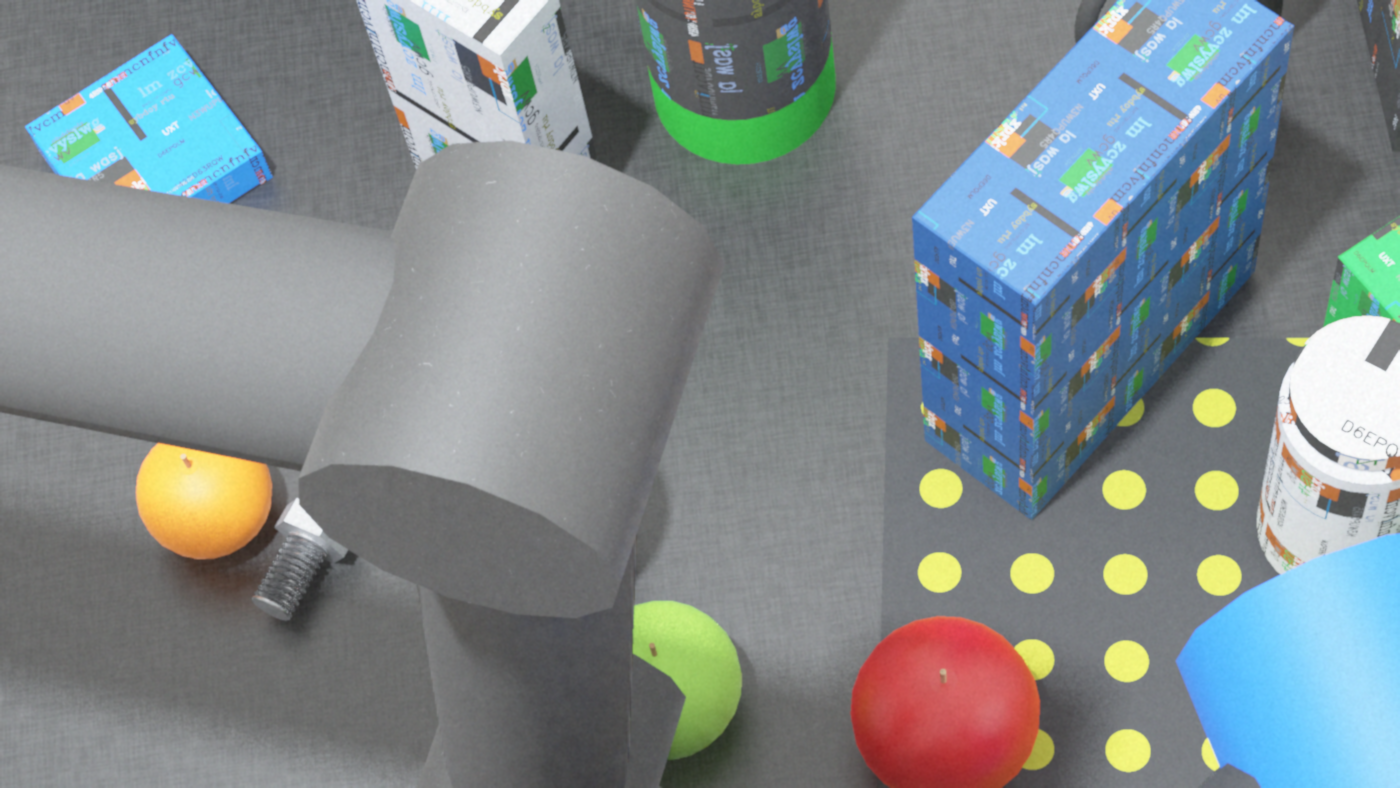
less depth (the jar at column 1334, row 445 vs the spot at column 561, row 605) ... The spot at column 561, row 605.
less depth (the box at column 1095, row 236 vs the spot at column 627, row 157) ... The box at column 1095, row 236.
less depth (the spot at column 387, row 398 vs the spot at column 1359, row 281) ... The spot at column 387, row 398.
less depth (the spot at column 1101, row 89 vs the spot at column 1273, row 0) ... The spot at column 1101, row 89.
